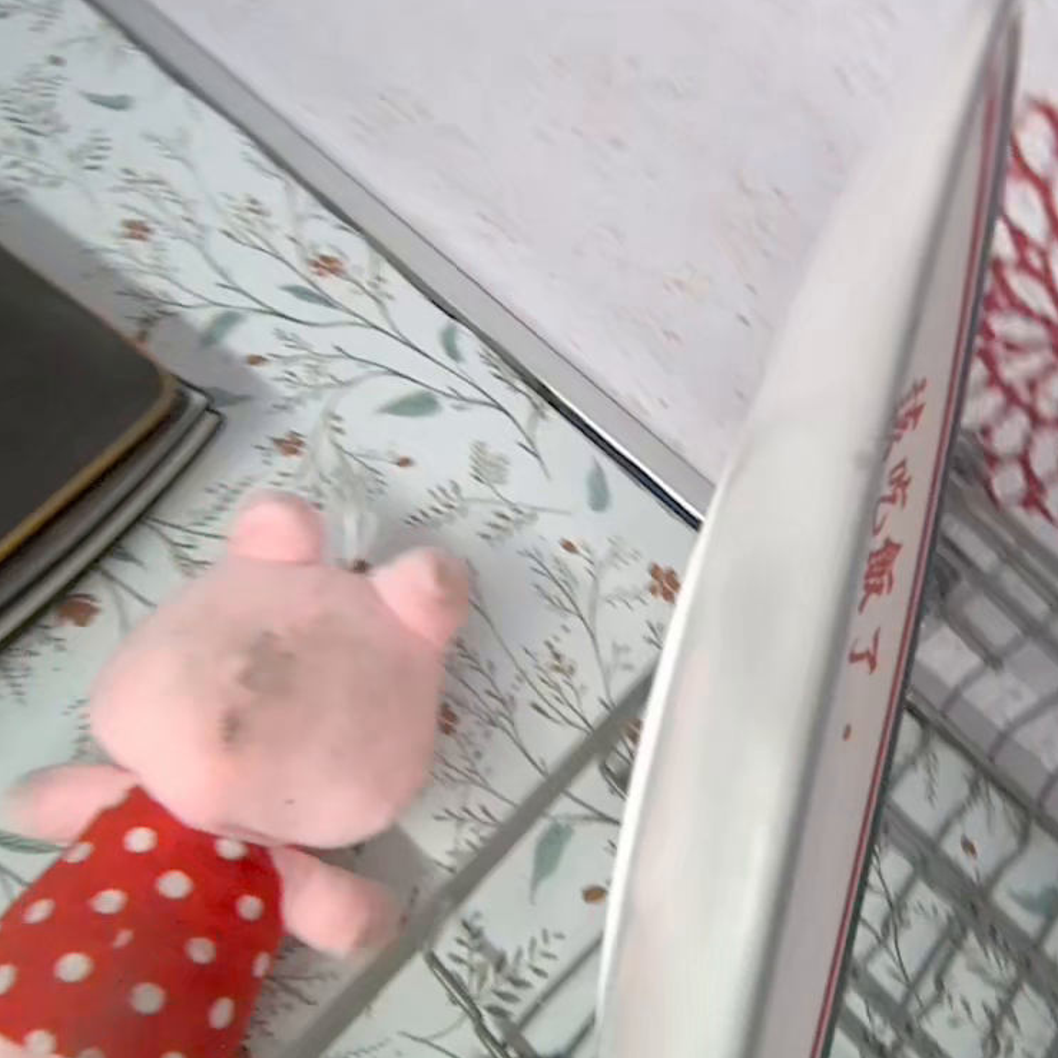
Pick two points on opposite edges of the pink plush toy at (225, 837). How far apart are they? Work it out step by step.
Real span ≈ 12.1 cm
Edges: (46, 772), (390, 898)
Apparent span = √((390 − 46)² + (898 − 772)²) = 366 px
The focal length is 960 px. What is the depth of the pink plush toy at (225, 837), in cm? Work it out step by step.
Distance = focal length × real span / apparent span = 960 × 12.1 / 366 = 31.7 cm
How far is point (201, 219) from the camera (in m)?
0.50
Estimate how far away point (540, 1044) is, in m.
0.36
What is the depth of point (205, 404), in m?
0.40
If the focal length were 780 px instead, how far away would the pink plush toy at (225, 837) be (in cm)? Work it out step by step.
Distance = focal length × real span / apparent span = 780 × 12.1 / 366 = 25.8 cm
